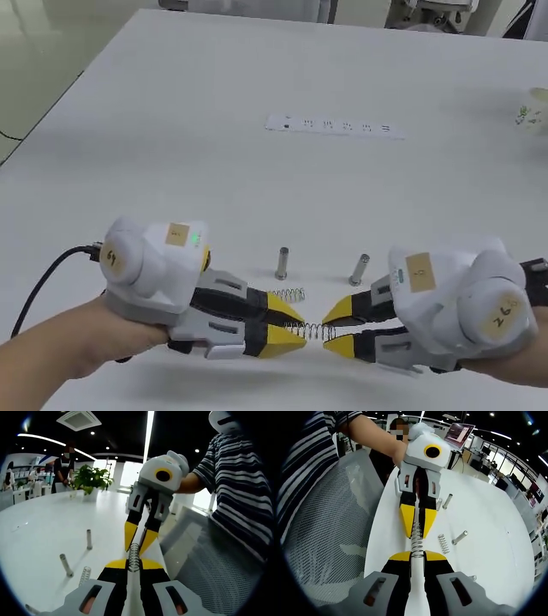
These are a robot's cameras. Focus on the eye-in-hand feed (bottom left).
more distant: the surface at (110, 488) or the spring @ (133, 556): The surface at (110, 488).
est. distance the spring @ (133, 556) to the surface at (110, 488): 469.8 cm.
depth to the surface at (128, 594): 12.2 cm.
